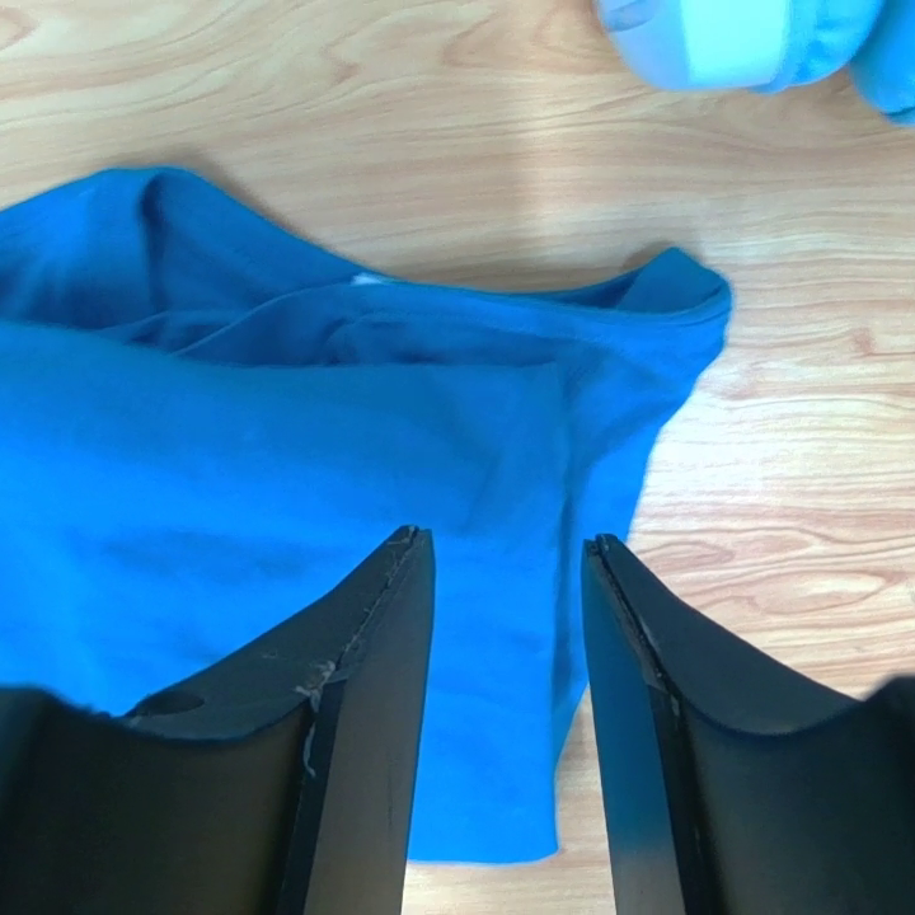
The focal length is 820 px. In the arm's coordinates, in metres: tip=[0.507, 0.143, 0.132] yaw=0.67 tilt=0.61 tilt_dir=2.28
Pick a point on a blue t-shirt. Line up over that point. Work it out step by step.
Blue t-shirt: pixel (94, 417)
Going straight down, the gripper lands at: (515, 437)
Gap right in the picture ≈ -0.109 m
Gap up in the picture ≈ 0.010 m
Picture right, in the arm's axes = (cos(yaw), sin(yaw)) = (cos(0.67), sin(0.67)) = (0.784, 0.621)
Picture up, in the arm's axes = (-sin(yaw), cos(yaw)) = (-0.621, 0.784)
Move = gap right × picture right + gap up × picture up = -0.109 × (0.784, 0.621) + 0.010 × (-0.621, 0.784) = (-0.092, -0.060) m
Target = tip + move = (0.507, 0.143) + (-0.092, -0.060) = (0.415, 0.083) m
Length of the move = √((-0.092)² + (-0.060)²) = 0.110 m
Lined up before moving (within 0.02 m)? 0.110 ≥ 0.02, so no
